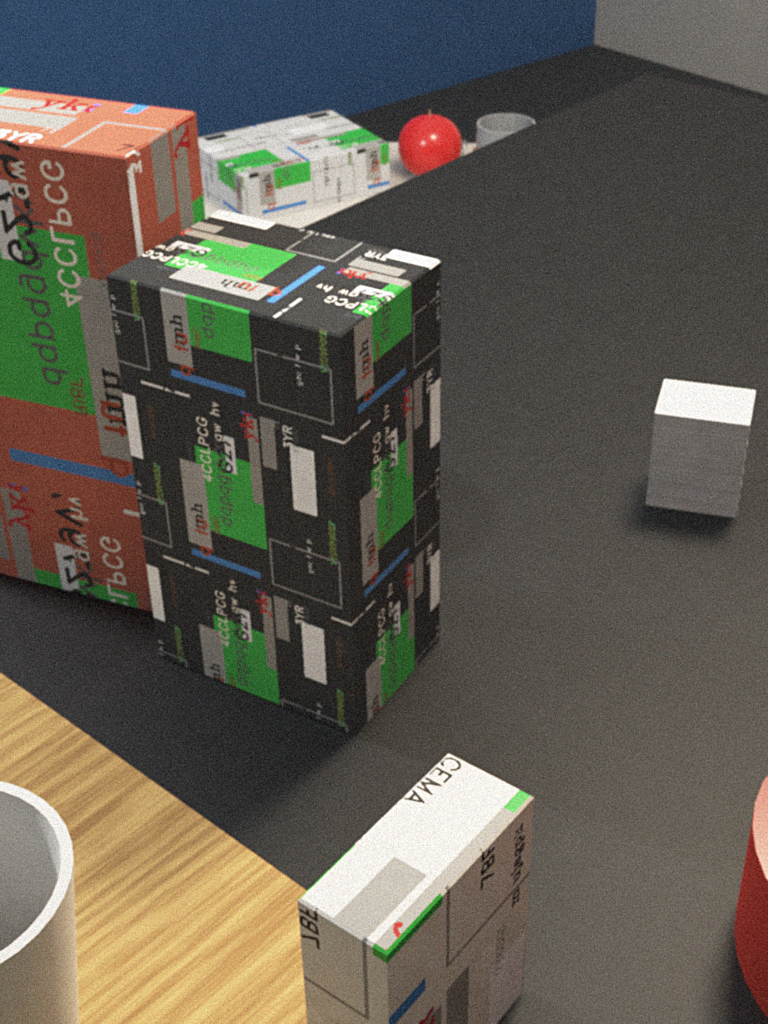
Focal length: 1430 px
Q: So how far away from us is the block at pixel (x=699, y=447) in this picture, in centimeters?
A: 64.4cm.
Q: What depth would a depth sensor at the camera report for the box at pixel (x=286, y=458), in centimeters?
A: 48.7cm.
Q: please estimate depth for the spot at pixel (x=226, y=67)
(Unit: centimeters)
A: 339.7cm.
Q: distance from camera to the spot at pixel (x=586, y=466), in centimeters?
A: 69.7cm.
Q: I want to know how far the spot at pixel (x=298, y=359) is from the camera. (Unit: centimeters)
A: 46.1cm.
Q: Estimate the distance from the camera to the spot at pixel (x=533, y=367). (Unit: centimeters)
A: 78.1cm.
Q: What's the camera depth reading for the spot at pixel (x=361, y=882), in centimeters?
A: 37.3cm.
